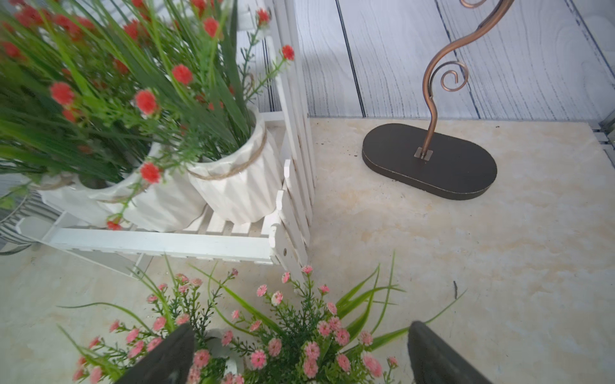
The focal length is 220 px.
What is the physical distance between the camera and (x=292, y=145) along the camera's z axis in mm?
221

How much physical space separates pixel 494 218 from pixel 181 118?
0.40 m

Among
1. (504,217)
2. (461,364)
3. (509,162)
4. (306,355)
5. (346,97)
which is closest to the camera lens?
(461,364)

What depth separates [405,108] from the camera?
1.495 ft

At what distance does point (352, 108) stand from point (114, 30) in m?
0.45

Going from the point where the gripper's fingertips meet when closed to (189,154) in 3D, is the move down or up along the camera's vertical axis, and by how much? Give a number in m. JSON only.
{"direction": "up", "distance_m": 0.079}

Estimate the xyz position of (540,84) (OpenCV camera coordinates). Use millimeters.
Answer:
(401, -187, 363)

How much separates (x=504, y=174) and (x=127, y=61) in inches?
18.80

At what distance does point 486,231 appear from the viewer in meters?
0.30

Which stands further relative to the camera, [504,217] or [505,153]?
[505,153]

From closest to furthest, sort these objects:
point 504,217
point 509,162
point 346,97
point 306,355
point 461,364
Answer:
point 461,364 < point 306,355 < point 504,217 < point 509,162 < point 346,97

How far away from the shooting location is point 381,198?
360 mm

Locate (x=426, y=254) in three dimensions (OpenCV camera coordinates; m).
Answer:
(0.174, 0.069, 0.302)

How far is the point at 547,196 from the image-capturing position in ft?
1.04

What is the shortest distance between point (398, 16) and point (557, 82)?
0.28m

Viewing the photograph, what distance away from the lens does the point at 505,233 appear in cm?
29.9

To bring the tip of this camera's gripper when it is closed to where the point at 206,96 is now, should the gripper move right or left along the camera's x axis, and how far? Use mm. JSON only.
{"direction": "left", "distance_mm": 59}

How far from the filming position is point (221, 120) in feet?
0.47

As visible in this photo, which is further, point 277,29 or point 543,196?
point 543,196

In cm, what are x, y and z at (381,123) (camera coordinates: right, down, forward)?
(16.6, -15.5, 45.3)

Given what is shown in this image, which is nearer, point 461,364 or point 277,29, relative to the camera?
point 461,364

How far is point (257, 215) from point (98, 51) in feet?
0.48

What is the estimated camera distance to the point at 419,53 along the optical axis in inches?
14.84

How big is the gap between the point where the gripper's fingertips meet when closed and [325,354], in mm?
81

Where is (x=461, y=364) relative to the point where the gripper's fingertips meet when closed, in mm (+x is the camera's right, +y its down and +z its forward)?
(50, -3, -27)

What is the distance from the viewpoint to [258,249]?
190 millimetres

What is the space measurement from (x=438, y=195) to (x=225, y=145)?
331 millimetres
